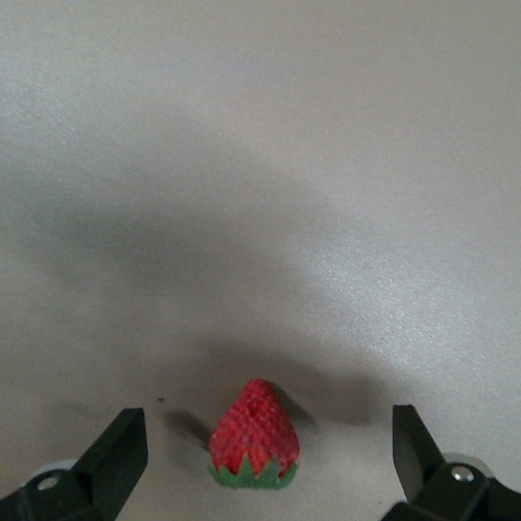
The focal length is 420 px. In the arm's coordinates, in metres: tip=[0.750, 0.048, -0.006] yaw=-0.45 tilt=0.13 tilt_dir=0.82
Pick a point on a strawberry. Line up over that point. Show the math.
Strawberry: at (253, 445)
Spot straight below the gripper: (270, 415)
Gap right in the picture ≈ -0.004 m
Gap up in the picture ≈ -0.001 m
Picture right, in the arm's axes = (cos(yaw), sin(yaw)) = (cos(-0.45), sin(-0.45)) = (0.900, -0.435)
Picture up, in the arm's axes = (-sin(yaw), cos(yaw)) = (0.435, 0.900)
Move = gap right · picture right + gap up · picture up = -0.004 · (0.900, -0.435) + (-0.001) · (0.435, 0.900) = (-0.004, 0.001) m
Goal = tip + move = (0.750, 0.048) + (-0.004, 0.001) = (0.746, 0.049) m
Distance to move = √((-0.004)² + 0.001²) = 0.004 m
Lined up to begin with (within 0.02 m)? 0.004 < 0.02, so yes
